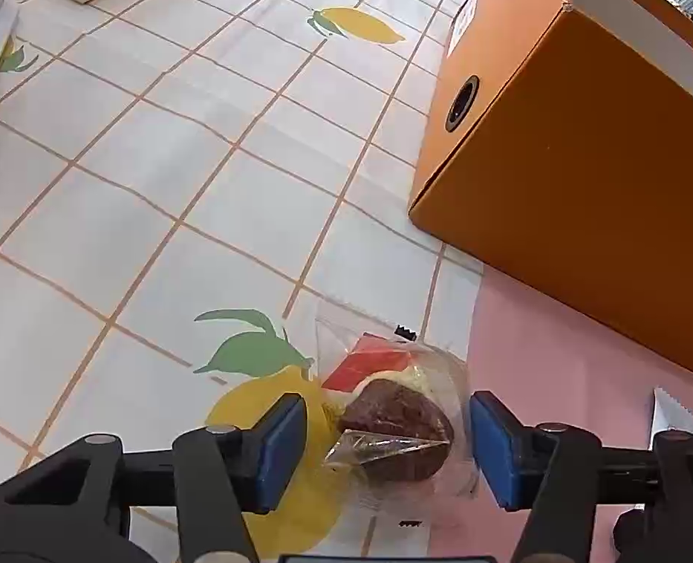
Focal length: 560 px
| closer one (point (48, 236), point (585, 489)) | point (585, 489) |
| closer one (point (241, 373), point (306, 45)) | point (241, 373) |
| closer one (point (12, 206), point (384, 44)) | point (12, 206) |
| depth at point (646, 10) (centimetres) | 30.7 |
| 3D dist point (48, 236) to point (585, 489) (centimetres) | 17.1 |
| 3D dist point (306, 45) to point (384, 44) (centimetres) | 5.9 |
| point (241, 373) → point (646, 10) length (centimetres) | 34.8 |
